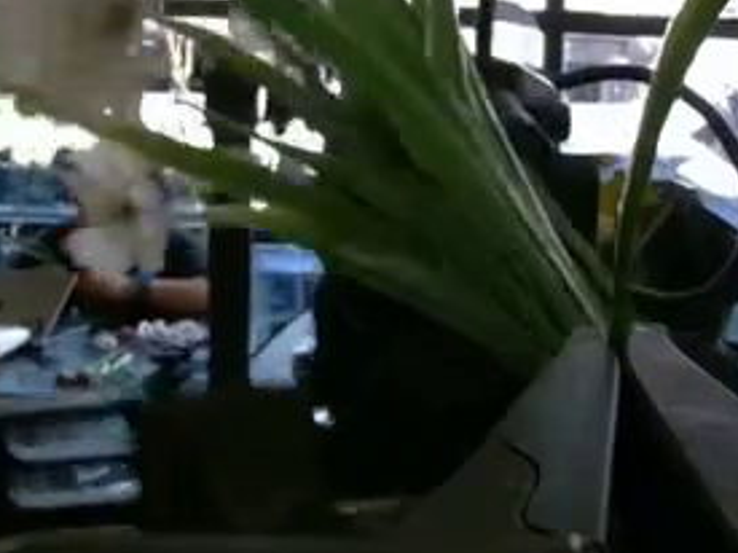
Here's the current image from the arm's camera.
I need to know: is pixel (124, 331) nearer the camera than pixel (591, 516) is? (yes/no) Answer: No
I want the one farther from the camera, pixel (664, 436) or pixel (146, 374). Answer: pixel (146, 374)
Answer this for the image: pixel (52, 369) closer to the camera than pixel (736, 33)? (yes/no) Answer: Yes
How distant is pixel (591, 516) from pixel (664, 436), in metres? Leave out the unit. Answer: 0.02
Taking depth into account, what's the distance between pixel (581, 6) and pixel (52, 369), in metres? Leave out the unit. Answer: 2.18
